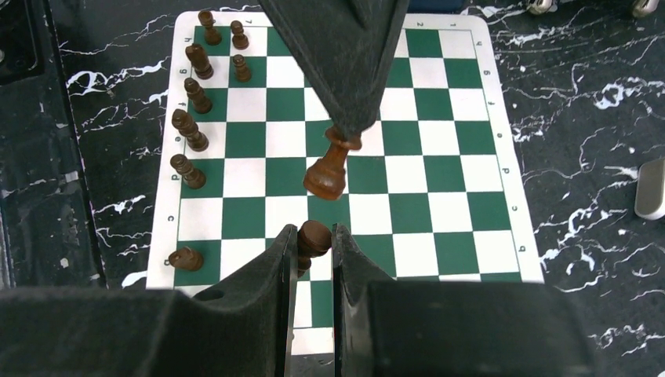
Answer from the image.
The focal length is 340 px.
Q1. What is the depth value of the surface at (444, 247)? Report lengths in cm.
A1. 29.8

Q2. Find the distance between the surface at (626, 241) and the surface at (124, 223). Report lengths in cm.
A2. 45.1

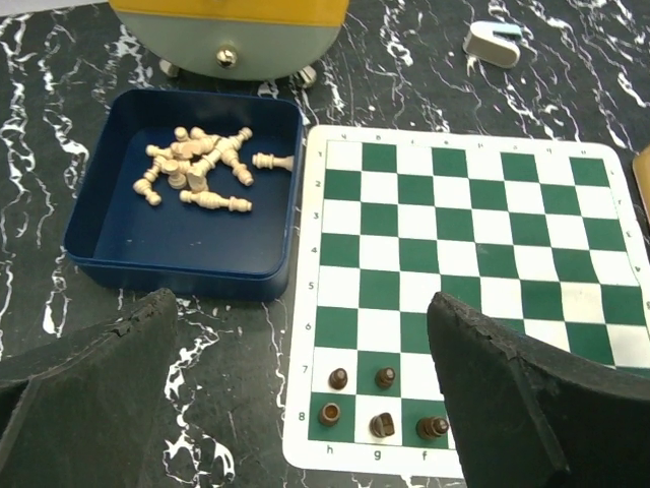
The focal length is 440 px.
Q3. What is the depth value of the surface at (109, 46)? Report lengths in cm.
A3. 51.7

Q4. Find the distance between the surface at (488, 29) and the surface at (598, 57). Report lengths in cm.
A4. 14.8

